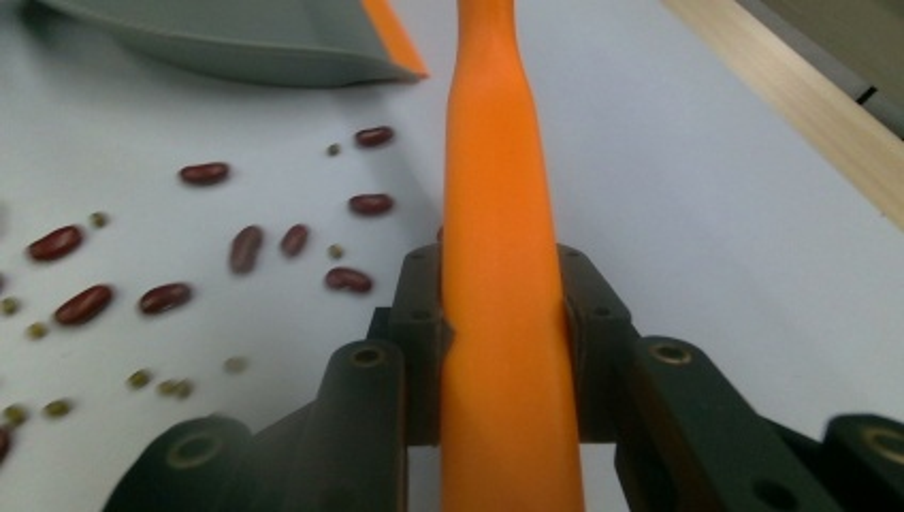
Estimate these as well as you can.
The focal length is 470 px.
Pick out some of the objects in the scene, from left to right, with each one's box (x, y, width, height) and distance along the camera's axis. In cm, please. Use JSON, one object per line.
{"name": "red kidney bean", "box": [28, 224, 55, 36], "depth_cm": 14.4}
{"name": "gray dustpan", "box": [41, 0, 383, 87], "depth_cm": 20.5}
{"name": "red kidney bean", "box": [53, 284, 60, 40], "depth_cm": 13.5}
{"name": "red kidney bean", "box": [139, 282, 53, 34], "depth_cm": 14.0}
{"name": "red kidney bean", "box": [179, 162, 51, 24], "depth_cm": 16.5}
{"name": "red kidney bean", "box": [228, 226, 36, 49], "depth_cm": 15.3}
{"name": "red kidney bean", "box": [279, 224, 30, 34], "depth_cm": 15.7}
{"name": "red kidney bean", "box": [324, 267, 49, 25], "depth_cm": 15.2}
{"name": "red kidney bean", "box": [348, 194, 46, 21], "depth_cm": 16.7}
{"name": "red kidney bean", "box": [354, 126, 40, 21], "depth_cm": 18.6}

